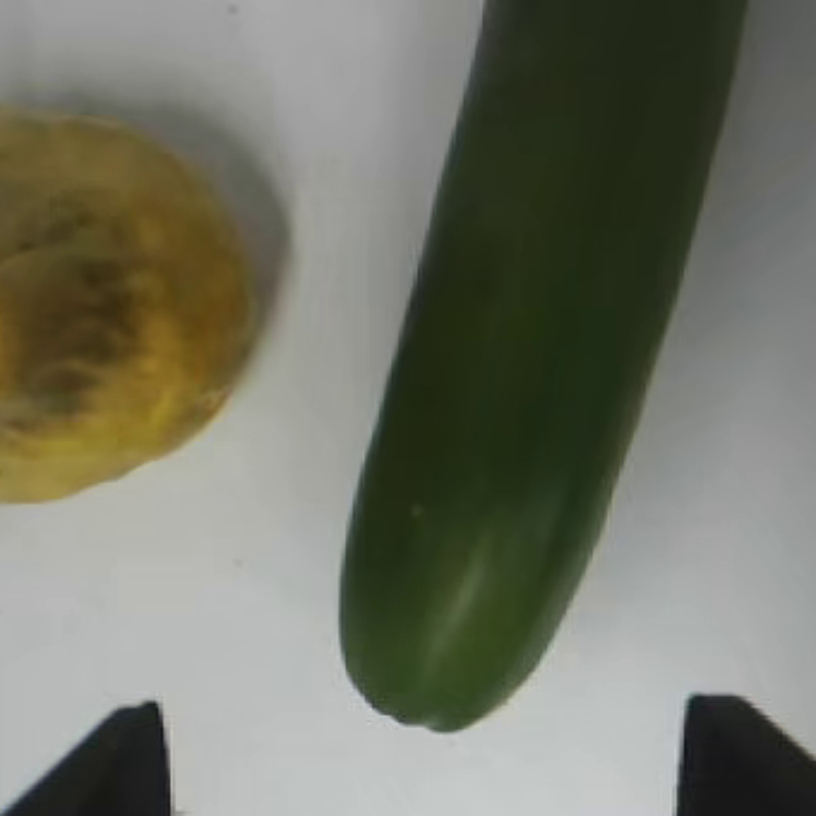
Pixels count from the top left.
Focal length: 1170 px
[request] Going from the top of the image toward the bottom, which do you get to later: the yellow pear or the dark green cucumber?
[reply] The yellow pear
[request] Suppose the planner mirrors the frame horizontally. Which side, right or left, holds the dark green cucumber?
[reply] Left
[request] Which way should the camera turn, right or left, for the yellow pear to still be visible after whatever is at the centre of the current view has left the frame?
[reply] Left
[request] If I tell you to grab whichever is farther right in the image, which do you take, the dark green cucumber or the yellow pear?
[reply] The dark green cucumber
[request] With y pointing up, when moving the mouse from the dark green cucumber to the yellow pear, is the vertical offset negative or positive?
[reply] Negative
